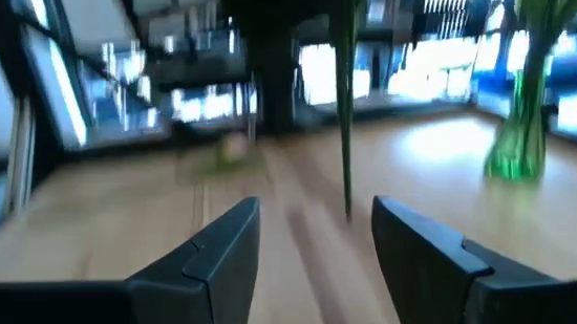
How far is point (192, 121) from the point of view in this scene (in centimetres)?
56.3

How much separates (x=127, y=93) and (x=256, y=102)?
201 millimetres

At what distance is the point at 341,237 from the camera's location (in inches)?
12.90

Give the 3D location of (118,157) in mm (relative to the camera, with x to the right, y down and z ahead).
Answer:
(-279, -7, 555)

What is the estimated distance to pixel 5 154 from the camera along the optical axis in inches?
21.58

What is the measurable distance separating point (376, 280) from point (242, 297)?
0.219m

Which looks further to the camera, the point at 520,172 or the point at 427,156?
the point at 427,156

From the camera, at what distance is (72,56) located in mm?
466

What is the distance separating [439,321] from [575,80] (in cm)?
460.1

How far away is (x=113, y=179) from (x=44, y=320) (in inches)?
19.88

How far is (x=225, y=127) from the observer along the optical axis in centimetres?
57.0

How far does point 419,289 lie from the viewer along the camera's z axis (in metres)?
0.077

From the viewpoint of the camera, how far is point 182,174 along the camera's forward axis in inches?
19.07

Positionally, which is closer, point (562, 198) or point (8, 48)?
point (562, 198)

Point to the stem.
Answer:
[345, 121]

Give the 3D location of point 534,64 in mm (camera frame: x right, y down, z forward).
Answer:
(258, -103, 351)

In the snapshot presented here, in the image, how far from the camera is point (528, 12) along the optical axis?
324 millimetres

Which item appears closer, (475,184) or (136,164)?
(475,184)
